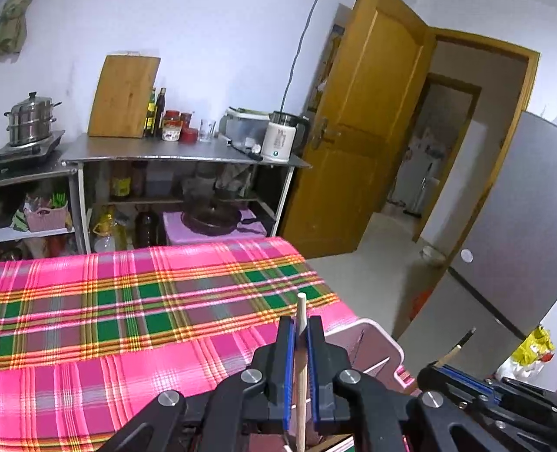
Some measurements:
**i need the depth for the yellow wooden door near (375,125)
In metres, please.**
The camera is 1.573 m from the yellow wooden door near (375,125).

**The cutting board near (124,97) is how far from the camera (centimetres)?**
Maybe 108.6 cm.

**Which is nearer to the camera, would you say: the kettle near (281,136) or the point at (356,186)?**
The kettle near (281,136) is closer to the camera.

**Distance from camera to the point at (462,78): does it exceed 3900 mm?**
no

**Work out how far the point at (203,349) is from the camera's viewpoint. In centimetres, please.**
Its depth is about 33.3 cm.

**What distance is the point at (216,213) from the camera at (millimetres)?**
Around 1353 mm.

